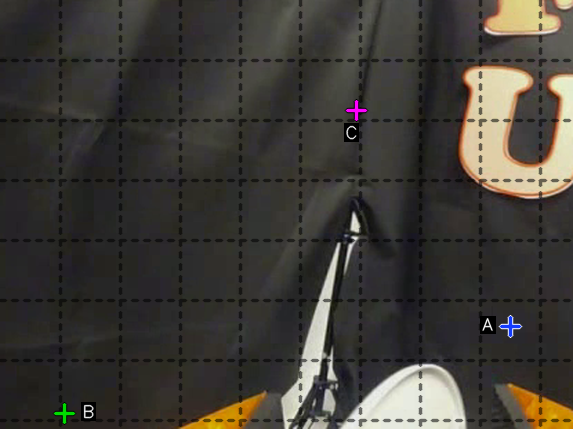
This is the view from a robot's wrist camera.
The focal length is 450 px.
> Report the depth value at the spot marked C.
Depth: 117.4 centimeters.
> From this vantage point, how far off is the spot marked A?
Roughly 89.9 centimeters from the viewpoint.
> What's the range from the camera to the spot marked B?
Looks like 76.3 centimeters.
